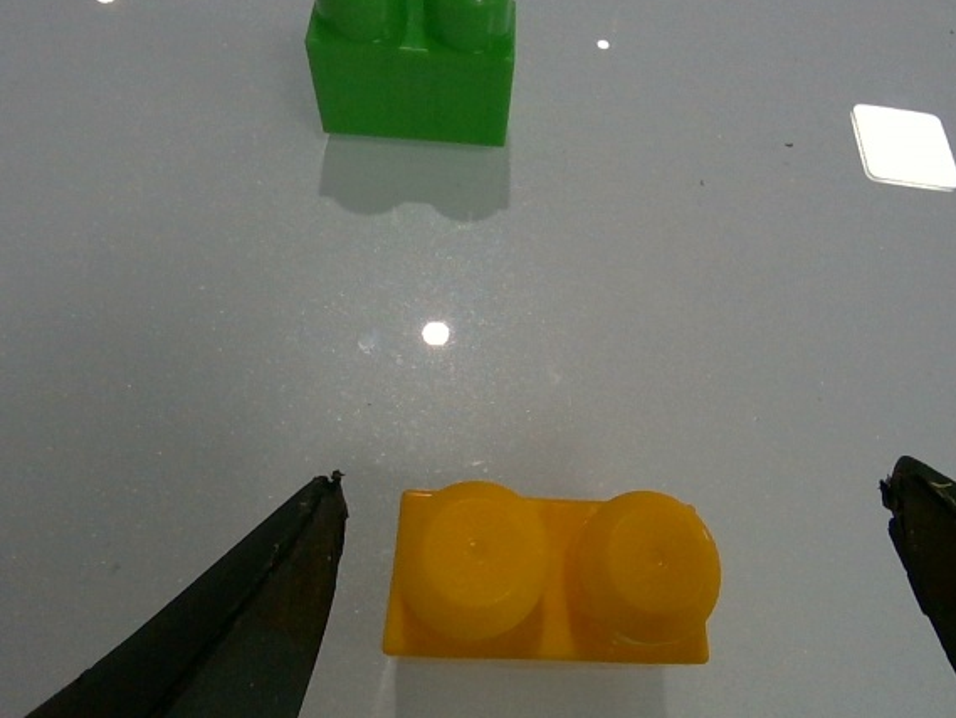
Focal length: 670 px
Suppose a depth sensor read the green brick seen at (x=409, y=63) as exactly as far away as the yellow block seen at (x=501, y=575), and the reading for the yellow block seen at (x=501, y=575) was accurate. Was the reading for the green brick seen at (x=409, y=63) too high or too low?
too low
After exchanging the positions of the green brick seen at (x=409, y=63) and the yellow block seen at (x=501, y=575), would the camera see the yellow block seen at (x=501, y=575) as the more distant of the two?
yes
